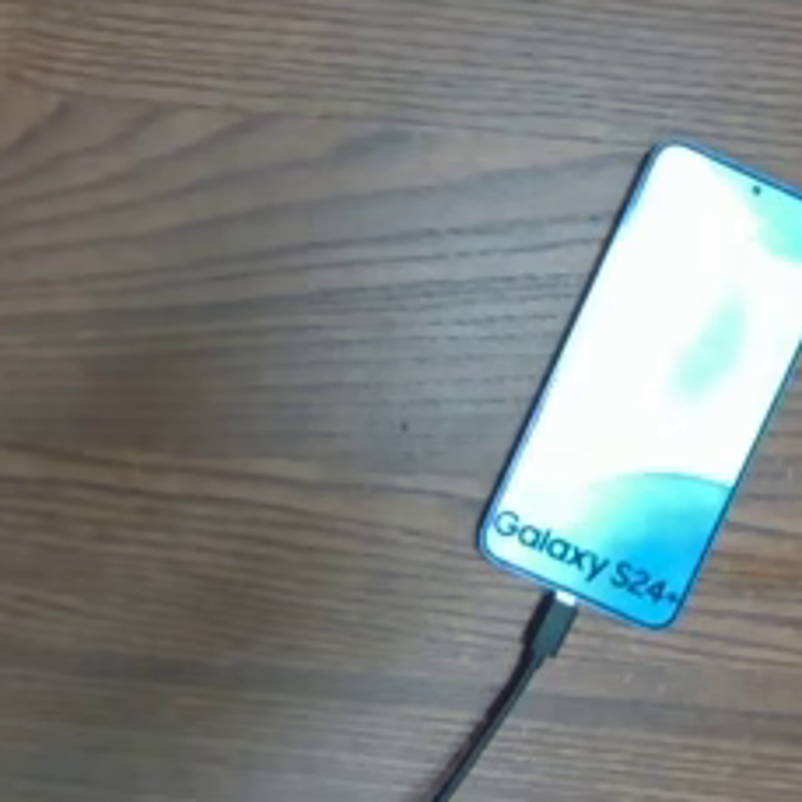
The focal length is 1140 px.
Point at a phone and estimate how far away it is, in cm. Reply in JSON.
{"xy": [716, 274], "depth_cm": 38.9}
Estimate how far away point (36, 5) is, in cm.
39.2
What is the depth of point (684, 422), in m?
0.393
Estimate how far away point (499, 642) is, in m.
0.405
